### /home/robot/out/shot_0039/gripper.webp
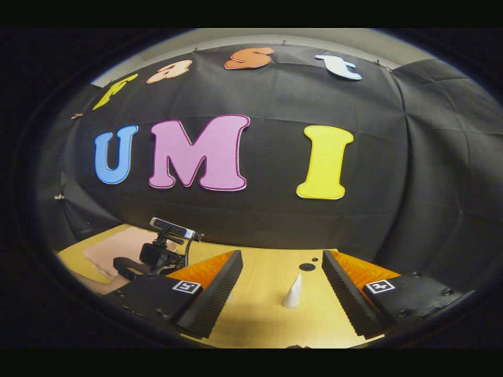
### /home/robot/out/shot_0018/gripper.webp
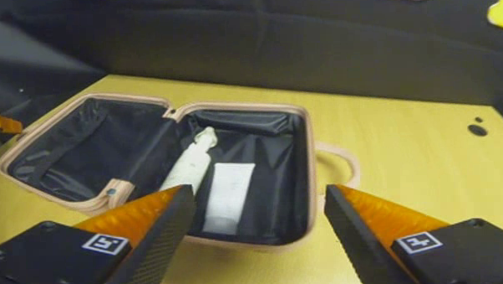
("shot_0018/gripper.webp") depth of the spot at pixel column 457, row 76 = 43.5 centimeters
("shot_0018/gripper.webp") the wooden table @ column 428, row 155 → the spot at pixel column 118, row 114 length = 62.3 centimeters
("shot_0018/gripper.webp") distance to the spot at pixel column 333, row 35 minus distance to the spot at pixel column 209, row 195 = 8.8 centimeters
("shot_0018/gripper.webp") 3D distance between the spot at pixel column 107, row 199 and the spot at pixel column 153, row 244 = 23.6 centimeters
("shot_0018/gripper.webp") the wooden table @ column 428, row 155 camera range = 39.9 centimeters
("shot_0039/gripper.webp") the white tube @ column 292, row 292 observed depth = 25.2 centimeters
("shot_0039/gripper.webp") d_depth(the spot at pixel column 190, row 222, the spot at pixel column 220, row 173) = 7.6 centimeters
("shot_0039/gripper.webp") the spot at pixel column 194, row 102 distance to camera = 42.6 centimeters
